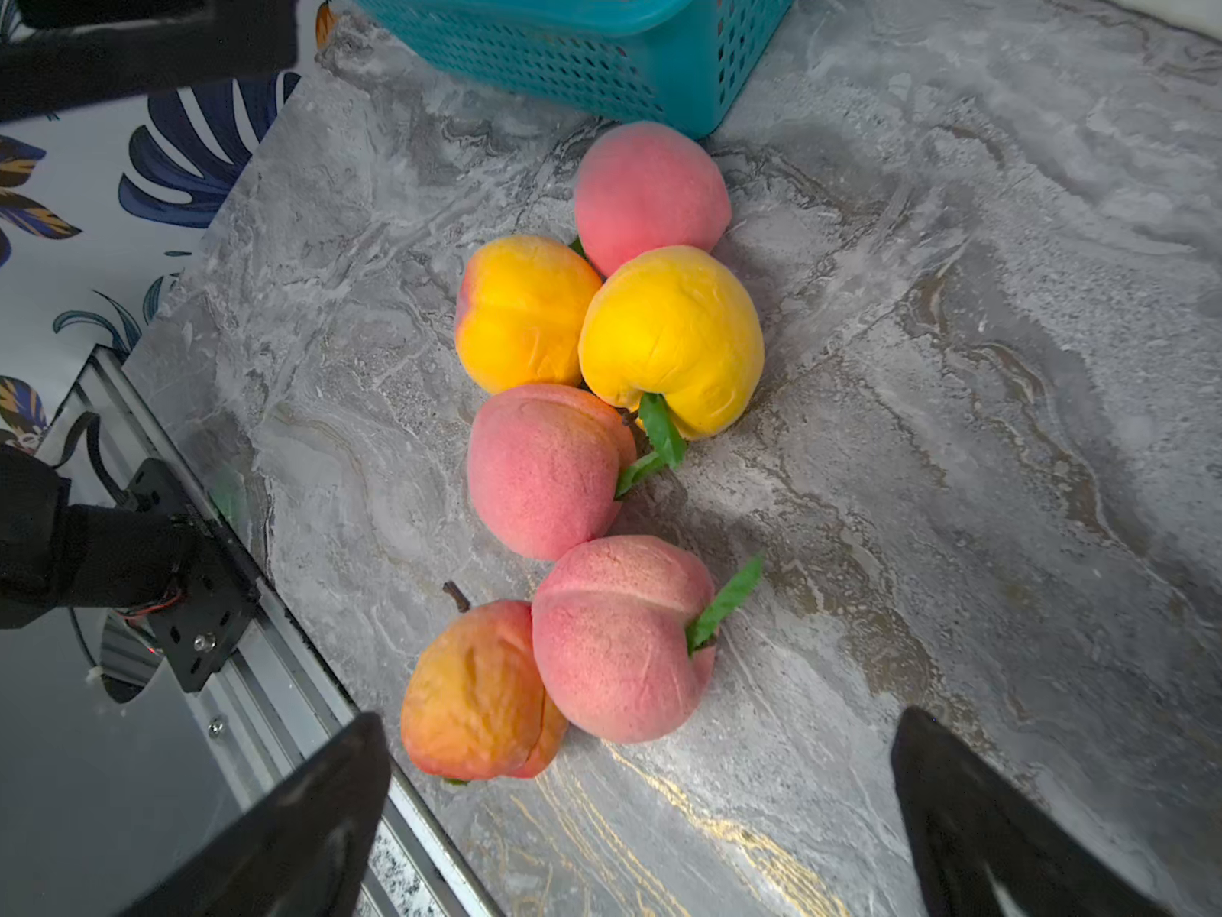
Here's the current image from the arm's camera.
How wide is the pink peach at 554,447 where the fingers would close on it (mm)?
67 mm
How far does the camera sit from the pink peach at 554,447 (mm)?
210 mm
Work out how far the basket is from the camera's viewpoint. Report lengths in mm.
255 mm
